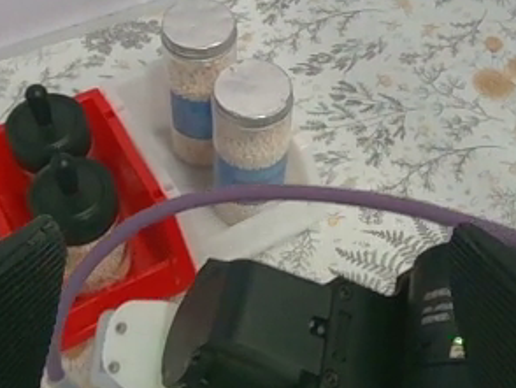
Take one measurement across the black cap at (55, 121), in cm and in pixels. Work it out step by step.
Physical size ≈ 5.7 cm
Edges: (8, 137), (83, 112)
Size in the image = √((83 − 8)² + (137 − 112)²) = 79 px
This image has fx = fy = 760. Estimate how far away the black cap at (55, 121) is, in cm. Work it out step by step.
Depth = focal length × physical size ÷ size in the image = 760 × 5.7 ÷ 79 = 54.8 cm
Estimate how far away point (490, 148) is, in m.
0.70
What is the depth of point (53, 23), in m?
0.79
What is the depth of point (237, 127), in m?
0.54
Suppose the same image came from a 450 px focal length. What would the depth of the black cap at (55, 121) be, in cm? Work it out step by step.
Depth = focal length × physical size ÷ size in the image = 450 × 5.7 ÷ 79 = 32.5 cm
